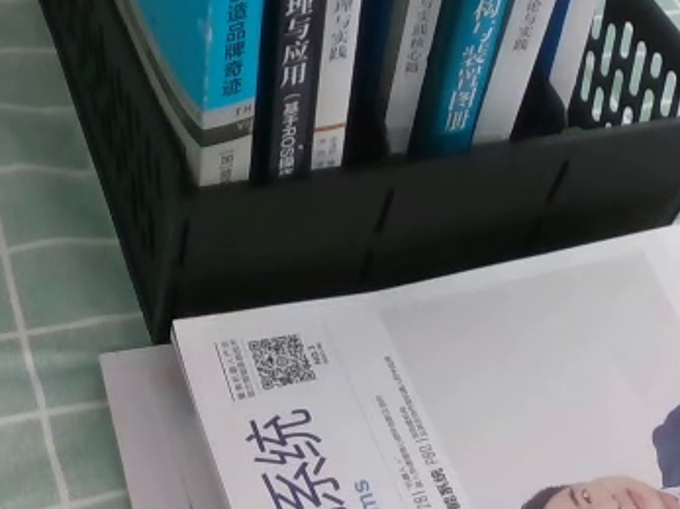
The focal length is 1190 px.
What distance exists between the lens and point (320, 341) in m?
0.47

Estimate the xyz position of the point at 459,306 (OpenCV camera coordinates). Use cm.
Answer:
(5.0, 2.2, 50.2)

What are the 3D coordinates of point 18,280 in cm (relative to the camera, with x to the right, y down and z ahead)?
(-13.1, 1.0, 50.1)

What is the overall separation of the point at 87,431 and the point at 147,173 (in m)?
0.10

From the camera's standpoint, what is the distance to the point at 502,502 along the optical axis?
0.45 m

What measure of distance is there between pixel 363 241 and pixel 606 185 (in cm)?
11.8

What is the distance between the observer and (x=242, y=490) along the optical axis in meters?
0.43

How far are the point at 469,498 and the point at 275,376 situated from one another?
8.6cm

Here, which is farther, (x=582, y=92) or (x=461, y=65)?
(x=582, y=92)

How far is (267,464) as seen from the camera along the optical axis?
17.08 inches

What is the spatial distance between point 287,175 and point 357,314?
0.08 meters

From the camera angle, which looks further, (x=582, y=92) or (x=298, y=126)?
(x=582, y=92)

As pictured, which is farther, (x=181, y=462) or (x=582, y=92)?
(x=582, y=92)

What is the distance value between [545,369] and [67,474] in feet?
0.63

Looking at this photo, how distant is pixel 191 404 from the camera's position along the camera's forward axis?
0.47 meters

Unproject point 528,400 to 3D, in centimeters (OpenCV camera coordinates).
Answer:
(7.6, 5.9, 47.9)

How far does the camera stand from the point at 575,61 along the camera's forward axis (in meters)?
0.49

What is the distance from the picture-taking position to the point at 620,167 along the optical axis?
1.674 ft

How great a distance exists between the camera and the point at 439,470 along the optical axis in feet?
1.47

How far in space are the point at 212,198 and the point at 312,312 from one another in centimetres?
7.9

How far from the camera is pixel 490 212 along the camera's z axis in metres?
0.50
